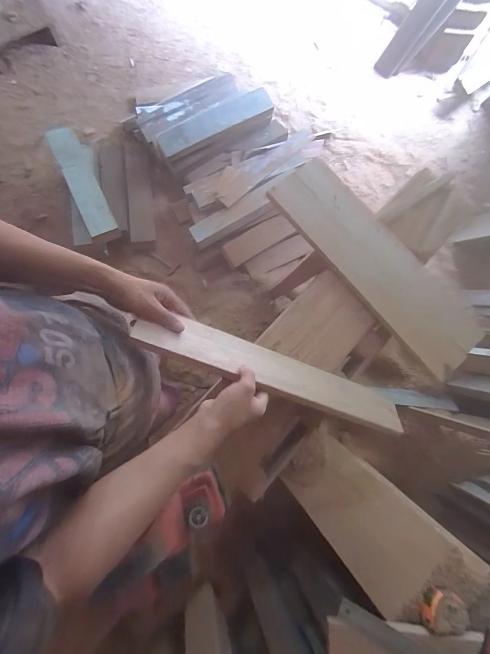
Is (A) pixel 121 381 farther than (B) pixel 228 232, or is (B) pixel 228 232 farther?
(B) pixel 228 232

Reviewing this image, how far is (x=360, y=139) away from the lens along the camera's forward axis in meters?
1.542

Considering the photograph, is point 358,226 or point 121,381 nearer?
point 121,381

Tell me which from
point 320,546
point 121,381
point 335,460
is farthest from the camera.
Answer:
point 320,546

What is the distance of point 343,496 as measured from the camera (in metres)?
0.863

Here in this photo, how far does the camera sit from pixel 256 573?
42.61 inches

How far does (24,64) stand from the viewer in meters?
1.332

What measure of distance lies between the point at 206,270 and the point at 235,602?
123.1 centimetres

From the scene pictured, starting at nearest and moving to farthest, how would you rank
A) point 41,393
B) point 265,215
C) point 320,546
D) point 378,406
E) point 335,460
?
point 41,393 → point 378,406 → point 335,460 → point 320,546 → point 265,215

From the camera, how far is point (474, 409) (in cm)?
96.1

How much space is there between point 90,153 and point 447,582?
1.834 meters

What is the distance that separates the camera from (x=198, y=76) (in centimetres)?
146.1

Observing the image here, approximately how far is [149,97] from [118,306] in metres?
1.535

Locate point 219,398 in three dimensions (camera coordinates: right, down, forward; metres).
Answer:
(-0.039, 0.103, 0.435)

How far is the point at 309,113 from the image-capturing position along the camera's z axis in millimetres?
1548

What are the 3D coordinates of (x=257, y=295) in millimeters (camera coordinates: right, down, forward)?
(55, -153, 1352)

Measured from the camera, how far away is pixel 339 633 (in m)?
0.651

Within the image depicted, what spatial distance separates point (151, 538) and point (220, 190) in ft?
3.893

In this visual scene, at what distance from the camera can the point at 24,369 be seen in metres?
0.255

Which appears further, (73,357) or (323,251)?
(323,251)

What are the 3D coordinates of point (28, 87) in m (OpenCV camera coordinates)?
(-1.141, -1.262, 1.374)

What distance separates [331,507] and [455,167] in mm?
1792

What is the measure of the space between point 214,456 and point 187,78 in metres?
1.871
